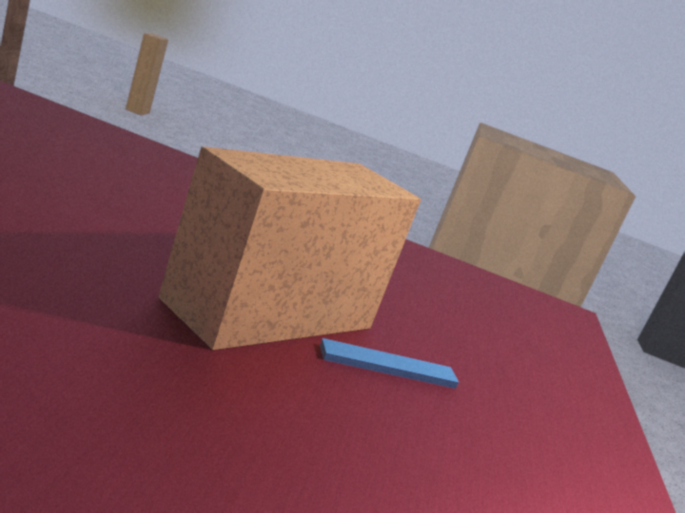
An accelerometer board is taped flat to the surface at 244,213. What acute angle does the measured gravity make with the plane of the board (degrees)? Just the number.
0
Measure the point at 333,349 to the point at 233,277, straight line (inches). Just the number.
4.3
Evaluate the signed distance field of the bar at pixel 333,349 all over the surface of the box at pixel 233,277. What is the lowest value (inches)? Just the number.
0.5
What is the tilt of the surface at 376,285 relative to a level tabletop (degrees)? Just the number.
90
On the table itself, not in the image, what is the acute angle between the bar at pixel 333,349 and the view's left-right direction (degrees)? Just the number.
10
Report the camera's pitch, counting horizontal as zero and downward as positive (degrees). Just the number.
19
